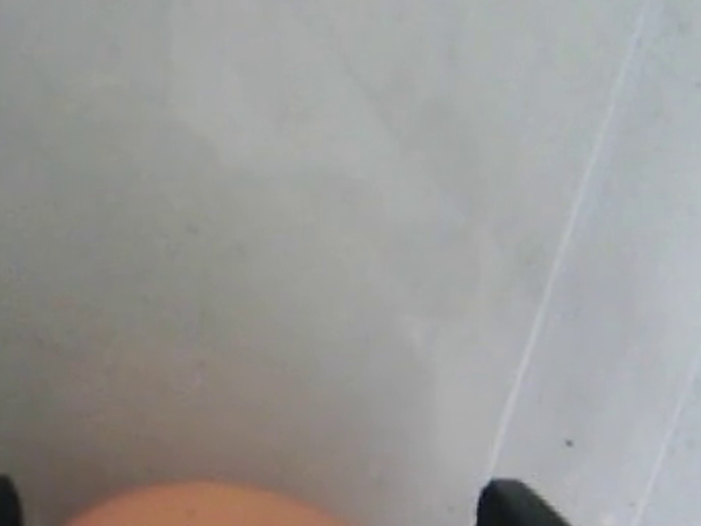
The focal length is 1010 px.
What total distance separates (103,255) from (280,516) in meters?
0.041

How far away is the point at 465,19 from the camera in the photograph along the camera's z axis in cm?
12.8

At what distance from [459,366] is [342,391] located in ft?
0.054

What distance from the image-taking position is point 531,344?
0.141 meters

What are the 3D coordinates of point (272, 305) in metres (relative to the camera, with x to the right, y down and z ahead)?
(-0.010, 0.005, 0.130)

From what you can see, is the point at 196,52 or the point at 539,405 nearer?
the point at 196,52

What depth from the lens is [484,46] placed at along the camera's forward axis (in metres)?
0.129

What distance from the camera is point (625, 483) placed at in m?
0.150

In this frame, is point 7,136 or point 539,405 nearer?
point 7,136

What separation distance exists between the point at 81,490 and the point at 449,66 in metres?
0.072

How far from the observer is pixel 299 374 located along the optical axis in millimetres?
133

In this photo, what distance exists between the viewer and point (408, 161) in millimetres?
130

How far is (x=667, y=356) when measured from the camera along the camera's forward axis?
0.147 meters

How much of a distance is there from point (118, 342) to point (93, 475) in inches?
0.72

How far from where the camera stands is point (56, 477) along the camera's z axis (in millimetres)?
127

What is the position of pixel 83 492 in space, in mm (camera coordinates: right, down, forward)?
(-35, 30, 129)

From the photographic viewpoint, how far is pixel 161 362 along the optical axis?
12.8 centimetres

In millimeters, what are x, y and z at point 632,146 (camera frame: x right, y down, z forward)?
(37, -15, 138)

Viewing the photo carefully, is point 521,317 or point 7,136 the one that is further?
point 521,317
